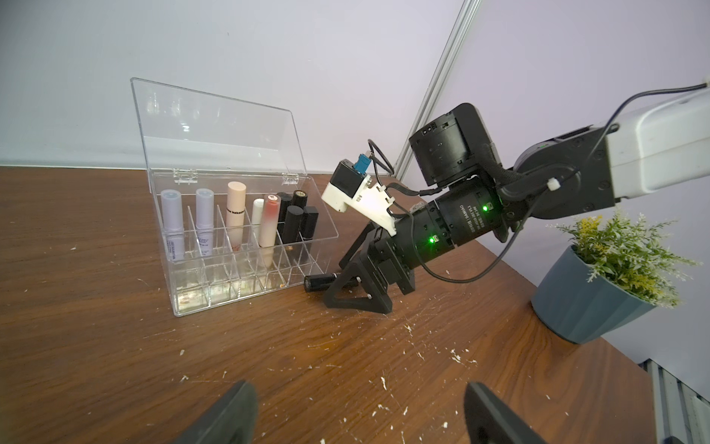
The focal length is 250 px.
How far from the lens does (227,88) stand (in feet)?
1.54

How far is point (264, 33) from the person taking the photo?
0.46m

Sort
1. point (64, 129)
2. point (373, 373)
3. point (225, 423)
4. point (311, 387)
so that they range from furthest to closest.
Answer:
point (64, 129) → point (373, 373) → point (311, 387) → point (225, 423)

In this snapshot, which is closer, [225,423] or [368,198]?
[225,423]

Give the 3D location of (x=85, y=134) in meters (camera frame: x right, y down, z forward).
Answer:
(-0.399, -0.121, 0.390)

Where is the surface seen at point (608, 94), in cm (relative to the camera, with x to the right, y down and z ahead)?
(47.4, -22.3, 49.0)

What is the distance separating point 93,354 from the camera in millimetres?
201

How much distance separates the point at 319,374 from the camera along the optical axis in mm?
243

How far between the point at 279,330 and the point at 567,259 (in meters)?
0.47

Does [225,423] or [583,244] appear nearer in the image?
[225,423]

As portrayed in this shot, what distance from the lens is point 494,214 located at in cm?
24.3

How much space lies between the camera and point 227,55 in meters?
0.44

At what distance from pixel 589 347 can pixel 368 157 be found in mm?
523

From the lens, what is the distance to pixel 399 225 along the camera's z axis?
0.922 ft

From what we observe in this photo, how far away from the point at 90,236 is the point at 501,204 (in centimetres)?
44.3

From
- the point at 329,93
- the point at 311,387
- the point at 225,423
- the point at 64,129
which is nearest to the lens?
the point at 225,423

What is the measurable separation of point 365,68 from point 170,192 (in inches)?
19.51

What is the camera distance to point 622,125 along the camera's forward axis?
7.49 inches

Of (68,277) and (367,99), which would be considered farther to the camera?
(367,99)

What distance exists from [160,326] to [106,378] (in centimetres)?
5.0

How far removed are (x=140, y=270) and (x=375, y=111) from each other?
0.59 meters

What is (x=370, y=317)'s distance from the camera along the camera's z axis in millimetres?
325

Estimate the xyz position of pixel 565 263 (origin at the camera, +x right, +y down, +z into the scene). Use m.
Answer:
(0.360, 0.067, 0.427)
